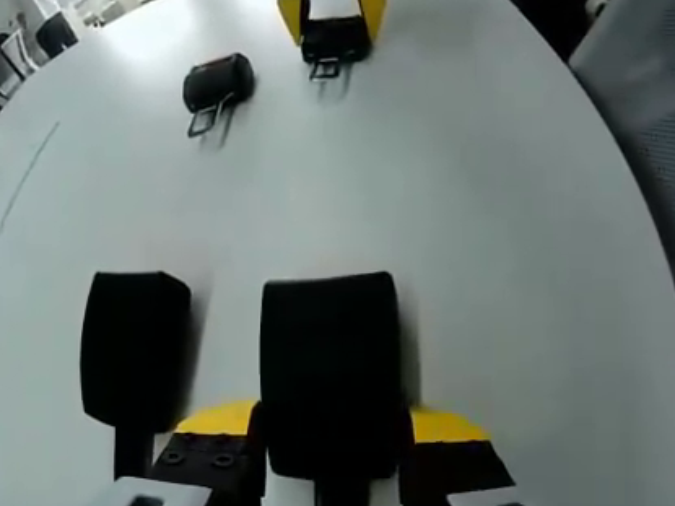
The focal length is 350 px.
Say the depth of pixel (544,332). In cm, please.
Maybe 13.5 centimetres.
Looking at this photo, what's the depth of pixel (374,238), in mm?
169 millimetres, roughly.
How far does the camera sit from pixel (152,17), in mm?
Pixel (152,17) sits about 429 millimetres away.
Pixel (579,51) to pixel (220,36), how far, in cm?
Just about 35.9 centimetres.
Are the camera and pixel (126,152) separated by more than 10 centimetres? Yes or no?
yes
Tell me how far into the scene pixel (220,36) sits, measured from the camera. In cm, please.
About 31.1 centimetres from the camera.
